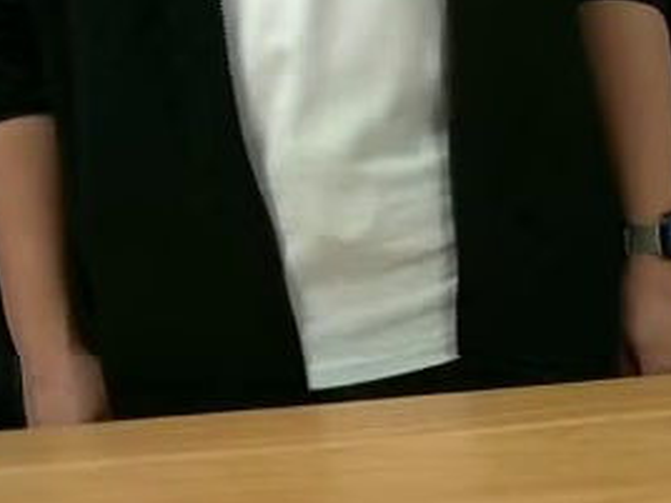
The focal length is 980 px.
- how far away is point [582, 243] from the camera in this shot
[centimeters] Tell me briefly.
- Close to 66.1 centimeters.
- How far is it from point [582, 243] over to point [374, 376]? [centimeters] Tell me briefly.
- Around 17.8 centimeters, point to point.
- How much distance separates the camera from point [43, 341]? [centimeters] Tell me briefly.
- Roughly 74.9 centimeters.
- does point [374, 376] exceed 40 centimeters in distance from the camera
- Yes.
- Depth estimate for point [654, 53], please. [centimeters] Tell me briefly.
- About 66.3 centimeters from the camera.
